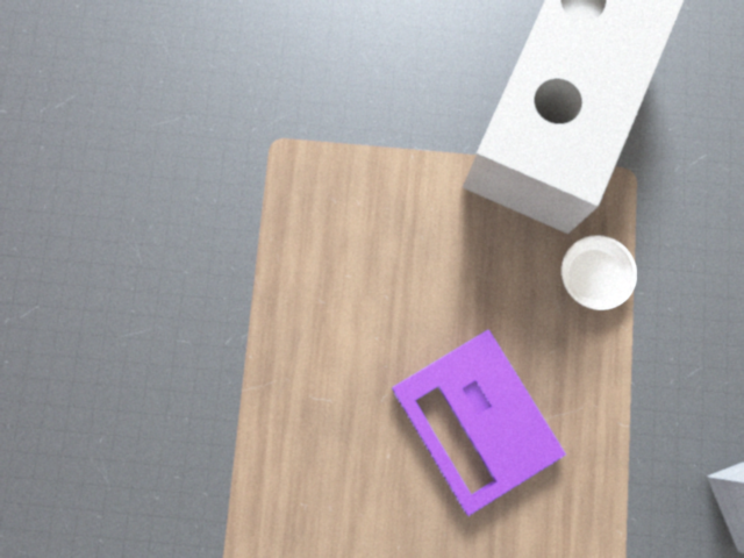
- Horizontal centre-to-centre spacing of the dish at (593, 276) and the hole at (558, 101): 108 millimetres
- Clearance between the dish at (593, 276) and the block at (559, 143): 9 millimetres
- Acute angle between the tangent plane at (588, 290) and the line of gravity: 90 deg
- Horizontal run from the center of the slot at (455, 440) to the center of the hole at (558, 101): 226 millimetres
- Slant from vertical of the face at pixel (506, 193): 0 deg
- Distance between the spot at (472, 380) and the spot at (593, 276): 117 millimetres
